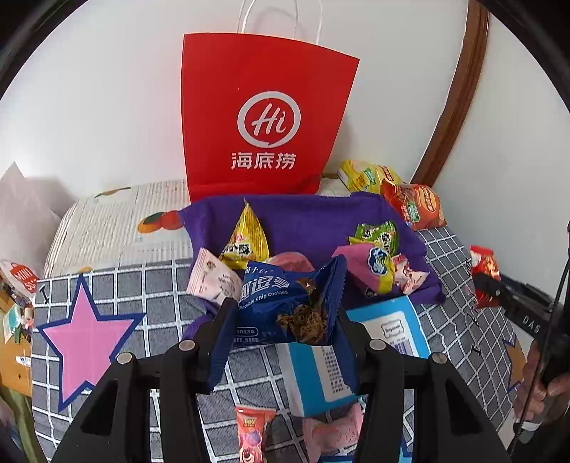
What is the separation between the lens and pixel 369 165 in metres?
0.438

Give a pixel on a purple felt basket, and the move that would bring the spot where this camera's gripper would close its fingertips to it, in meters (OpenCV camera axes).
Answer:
[306, 214], offset (0.042, -0.089, 0.223)

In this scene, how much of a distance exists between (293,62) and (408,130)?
453 mm

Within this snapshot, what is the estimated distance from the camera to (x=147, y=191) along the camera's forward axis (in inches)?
13.75

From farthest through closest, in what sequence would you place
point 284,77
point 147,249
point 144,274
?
point 147,249 > point 144,274 > point 284,77

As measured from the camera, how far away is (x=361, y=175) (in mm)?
421

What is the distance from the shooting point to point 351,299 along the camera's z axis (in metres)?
0.272

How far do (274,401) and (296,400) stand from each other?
42 millimetres

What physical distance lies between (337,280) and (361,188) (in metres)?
0.368

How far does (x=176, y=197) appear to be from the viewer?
0.354 metres

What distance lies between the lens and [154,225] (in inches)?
11.89

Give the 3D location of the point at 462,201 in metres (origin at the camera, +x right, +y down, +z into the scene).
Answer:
(0.567, -0.145, 0.498)

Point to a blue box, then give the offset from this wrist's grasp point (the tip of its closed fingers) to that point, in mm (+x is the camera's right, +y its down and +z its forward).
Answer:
(392,331), offset (112, 50, 58)

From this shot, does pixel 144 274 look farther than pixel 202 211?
No

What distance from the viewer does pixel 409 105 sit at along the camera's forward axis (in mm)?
404

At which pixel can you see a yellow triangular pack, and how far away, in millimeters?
[246, 239], 256 millimeters

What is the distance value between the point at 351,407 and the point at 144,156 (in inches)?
19.40

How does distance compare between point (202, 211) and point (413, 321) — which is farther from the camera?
point (202, 211)

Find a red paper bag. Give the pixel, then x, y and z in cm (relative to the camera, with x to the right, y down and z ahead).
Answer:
[264, 118], at (-2.2, -16.5, 24.4)

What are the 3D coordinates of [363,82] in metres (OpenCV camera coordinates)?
(0.175, -0.350, 0.341)

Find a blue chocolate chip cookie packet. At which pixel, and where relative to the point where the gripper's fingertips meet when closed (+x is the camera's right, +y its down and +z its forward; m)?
(281, 296), offset (0.001, -0.011, -0.025)

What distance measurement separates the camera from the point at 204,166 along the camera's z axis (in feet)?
0.917
